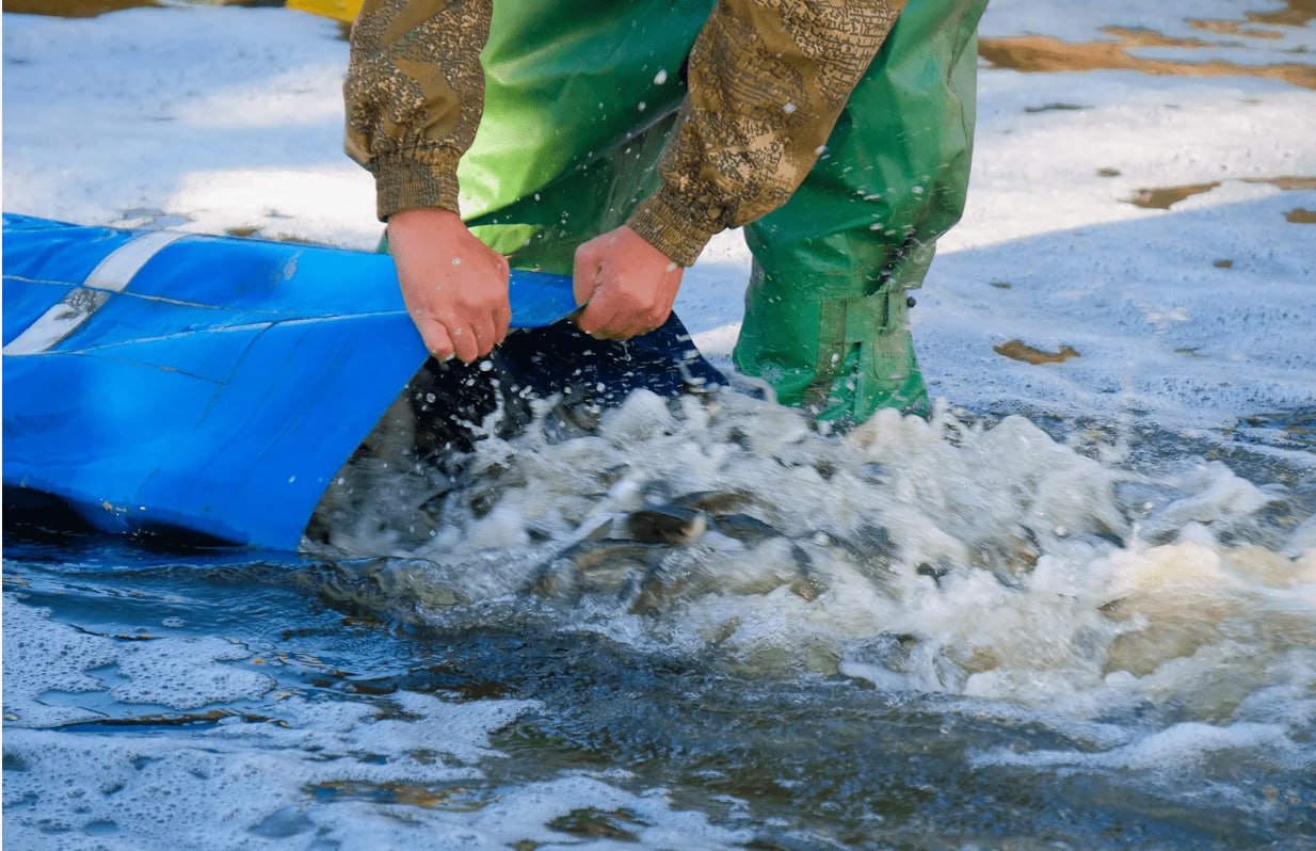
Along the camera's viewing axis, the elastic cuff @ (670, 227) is 2.5 m out.
